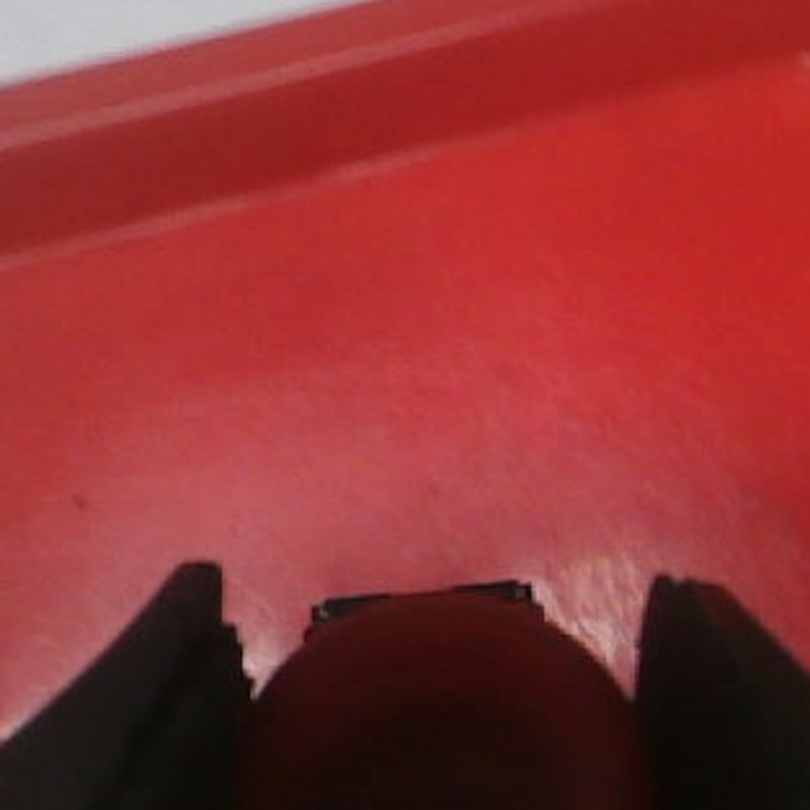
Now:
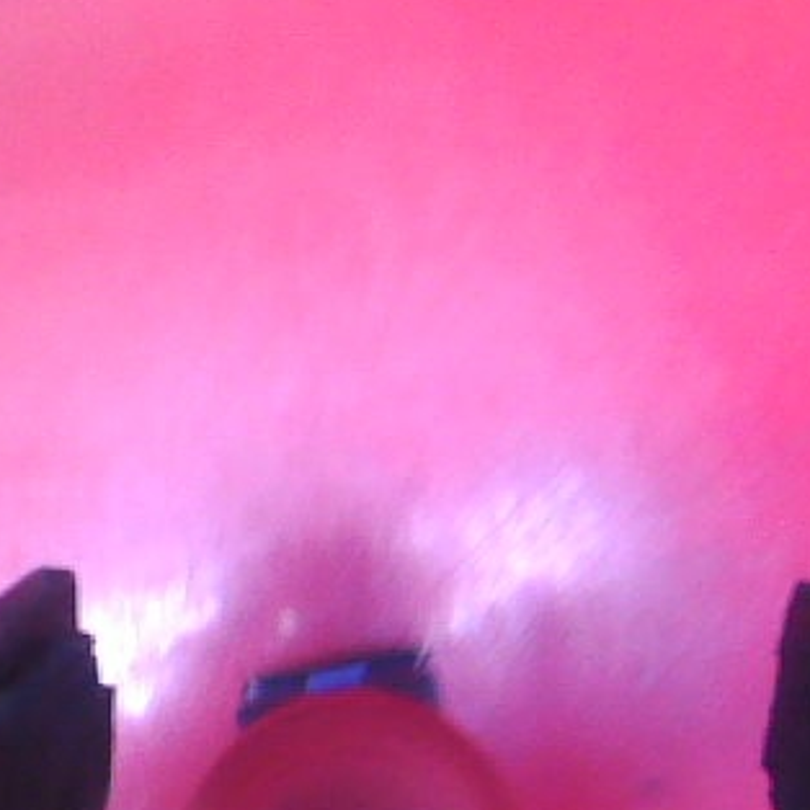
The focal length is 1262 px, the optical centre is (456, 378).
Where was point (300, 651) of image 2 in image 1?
hidden
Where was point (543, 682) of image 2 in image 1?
out of view
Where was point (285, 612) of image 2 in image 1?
hidden
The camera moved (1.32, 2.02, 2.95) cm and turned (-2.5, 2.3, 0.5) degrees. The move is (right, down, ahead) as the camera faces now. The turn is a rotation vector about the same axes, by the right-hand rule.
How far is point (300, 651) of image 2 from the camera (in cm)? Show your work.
Match in image 1: hidden, so can't triangulate
Depth by eye: about 20.8 cm
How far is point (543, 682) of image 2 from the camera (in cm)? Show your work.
Match in image 1: out of view, so can't triangulate
Depth by eye: about 21.0 cm
